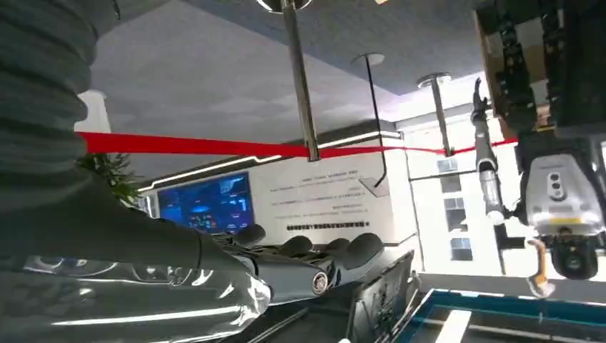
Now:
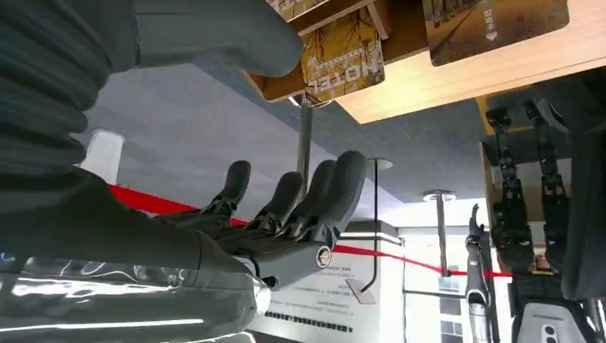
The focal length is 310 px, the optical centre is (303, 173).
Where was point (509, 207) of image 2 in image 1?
[512, 73]
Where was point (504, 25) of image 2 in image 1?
out of view
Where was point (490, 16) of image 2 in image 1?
out of view
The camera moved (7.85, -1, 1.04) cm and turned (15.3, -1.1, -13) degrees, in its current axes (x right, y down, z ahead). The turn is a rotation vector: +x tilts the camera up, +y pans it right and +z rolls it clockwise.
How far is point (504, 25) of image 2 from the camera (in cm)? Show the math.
Match in image 1: out of view, so can't triangulate
Depth by eye ≈ 13.9 cm
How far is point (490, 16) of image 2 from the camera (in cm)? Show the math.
Match in image 1: out of view, so can't triangulate
Depth by eye ≈ 14.2 cm
